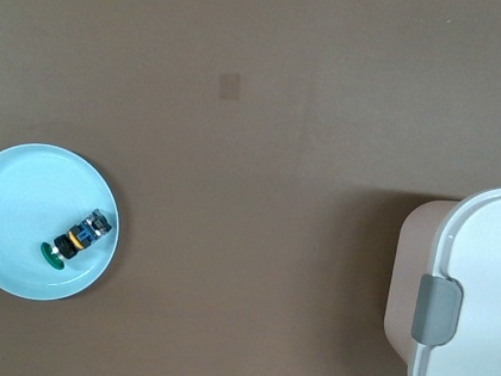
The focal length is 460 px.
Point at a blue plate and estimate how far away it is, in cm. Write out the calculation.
Location: (33, 190)
Endpoints: (39, 145), (39, 299)
Span in pixels = 299 − 145 = 154 px
Physical span ≈ 18.4 cm
Distance from the camera = focal length × physical span ÷ span in pixels = 460 × 18.4 ÷ 154 = 55.0 cm
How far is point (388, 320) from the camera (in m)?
0.557
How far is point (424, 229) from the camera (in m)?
0.469
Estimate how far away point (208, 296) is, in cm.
57.5
